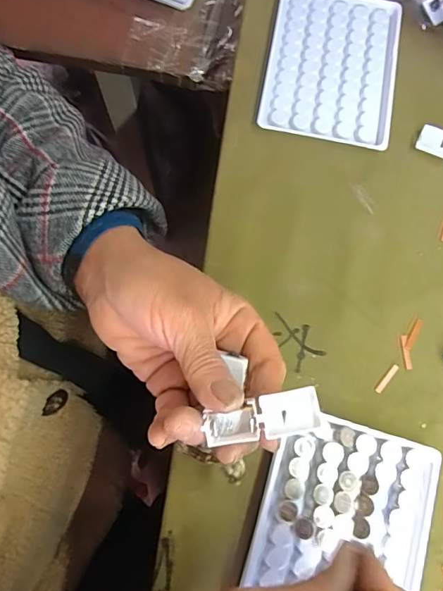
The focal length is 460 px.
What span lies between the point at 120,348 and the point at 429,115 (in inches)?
10.89

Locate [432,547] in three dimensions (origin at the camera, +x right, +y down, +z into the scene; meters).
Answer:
(0.124, 0.148, 0.281)

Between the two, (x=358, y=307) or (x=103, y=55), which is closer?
(x=358, y=307)

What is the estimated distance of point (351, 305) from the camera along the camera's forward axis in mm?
301

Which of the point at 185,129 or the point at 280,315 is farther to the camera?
the point at 185,129

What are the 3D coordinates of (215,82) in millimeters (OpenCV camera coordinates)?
(-6, -188, 389)

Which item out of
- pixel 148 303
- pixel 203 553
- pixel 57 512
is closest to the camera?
pixel 148 303

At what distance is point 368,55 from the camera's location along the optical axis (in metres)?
0.333

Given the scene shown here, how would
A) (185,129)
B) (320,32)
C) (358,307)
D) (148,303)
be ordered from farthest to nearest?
(185,129), (320,32), (358,307), (148,303)

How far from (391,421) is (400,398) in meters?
0.016

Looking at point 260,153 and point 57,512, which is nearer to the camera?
point 260,153

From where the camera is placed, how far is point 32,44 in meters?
0.383

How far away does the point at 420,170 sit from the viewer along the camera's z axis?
1.059 ft

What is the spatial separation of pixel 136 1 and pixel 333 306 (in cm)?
31.9

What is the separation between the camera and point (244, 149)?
32.2 cm

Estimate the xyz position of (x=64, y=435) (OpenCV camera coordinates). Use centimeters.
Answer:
(-12.3, 10.9, 36.8)

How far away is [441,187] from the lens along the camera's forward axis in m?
0.319

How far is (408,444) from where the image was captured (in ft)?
0.915

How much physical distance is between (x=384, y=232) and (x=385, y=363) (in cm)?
8.8

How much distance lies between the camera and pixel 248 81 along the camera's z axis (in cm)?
32.8

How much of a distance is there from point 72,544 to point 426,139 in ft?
1.403

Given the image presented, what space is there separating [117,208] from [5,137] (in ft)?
0.346

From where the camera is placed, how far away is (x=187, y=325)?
9.17 inches
